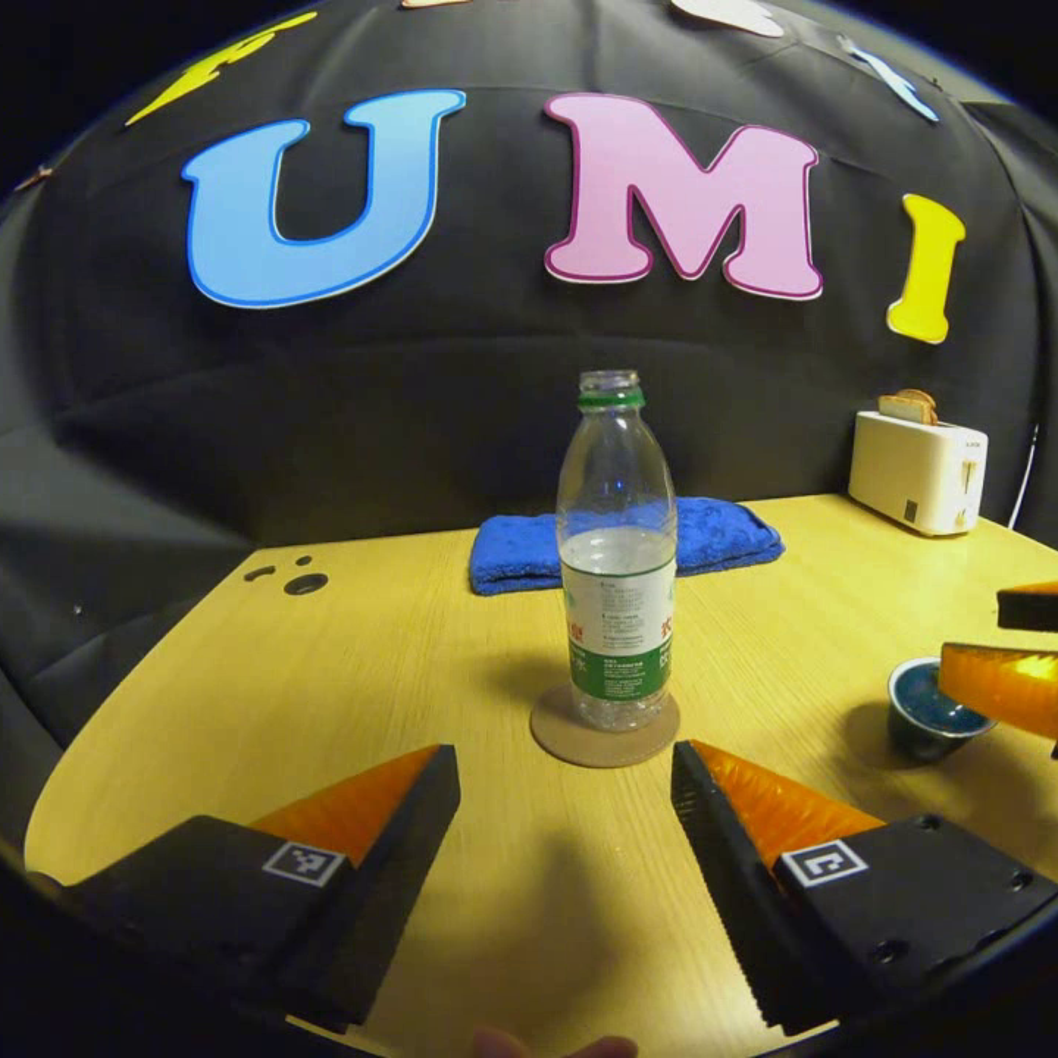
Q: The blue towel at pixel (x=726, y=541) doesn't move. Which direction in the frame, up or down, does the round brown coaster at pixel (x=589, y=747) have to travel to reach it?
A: Up
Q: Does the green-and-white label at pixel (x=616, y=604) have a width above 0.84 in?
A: Yes
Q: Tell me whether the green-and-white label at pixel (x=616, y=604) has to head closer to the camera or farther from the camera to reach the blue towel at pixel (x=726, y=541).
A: Farther
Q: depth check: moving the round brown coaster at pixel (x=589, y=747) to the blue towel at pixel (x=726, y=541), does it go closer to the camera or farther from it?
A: Farther
